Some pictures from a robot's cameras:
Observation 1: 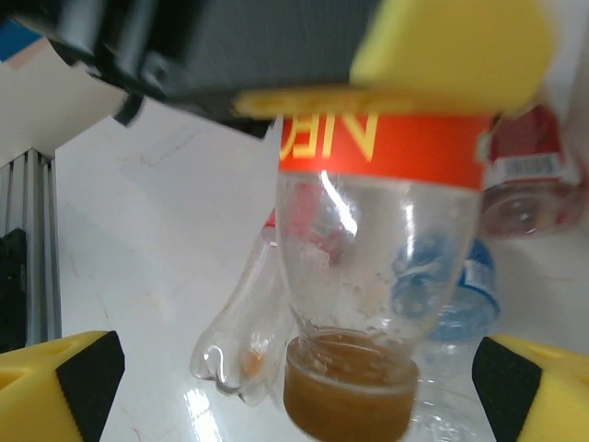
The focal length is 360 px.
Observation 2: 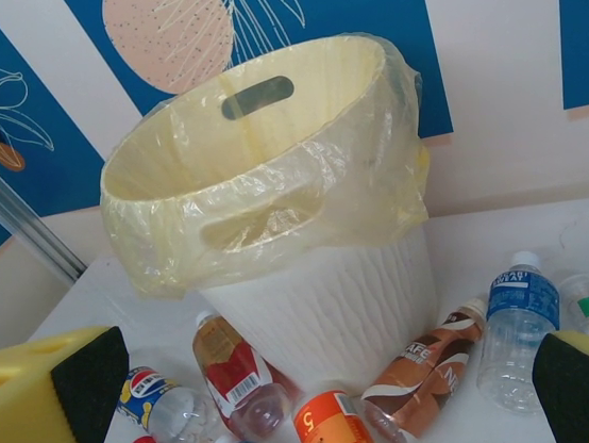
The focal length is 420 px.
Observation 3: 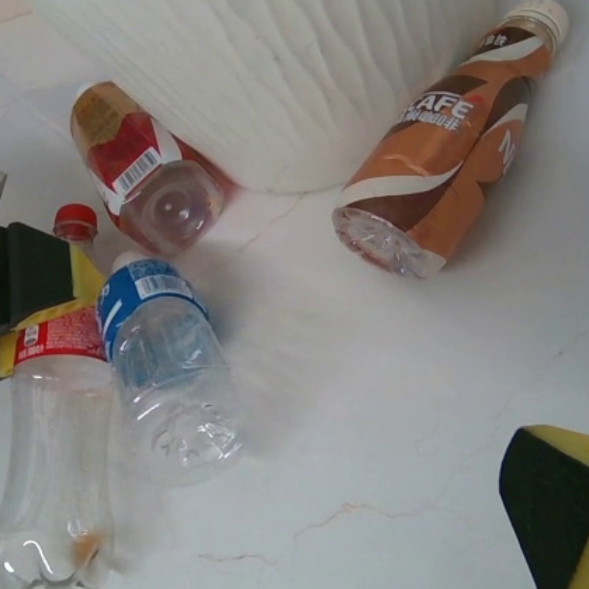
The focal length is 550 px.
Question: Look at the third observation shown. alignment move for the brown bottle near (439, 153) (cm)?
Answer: right 9.3 cm / up 0.0 cm

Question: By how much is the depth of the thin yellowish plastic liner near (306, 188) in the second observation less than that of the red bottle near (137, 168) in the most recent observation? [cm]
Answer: 7.6 cm

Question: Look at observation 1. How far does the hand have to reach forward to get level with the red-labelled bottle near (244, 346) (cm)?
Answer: 14.6 cm

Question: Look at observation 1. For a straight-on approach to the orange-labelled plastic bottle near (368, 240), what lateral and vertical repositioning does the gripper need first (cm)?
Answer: right 1.7 cm / up 2.9 cm

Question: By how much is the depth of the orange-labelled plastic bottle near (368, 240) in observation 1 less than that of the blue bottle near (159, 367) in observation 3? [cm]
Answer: 18.0 cm

